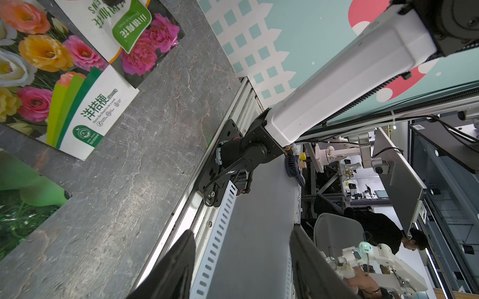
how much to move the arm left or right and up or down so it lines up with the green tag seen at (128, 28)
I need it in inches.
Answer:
7 left, 5 up
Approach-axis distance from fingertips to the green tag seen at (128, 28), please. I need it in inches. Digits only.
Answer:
9
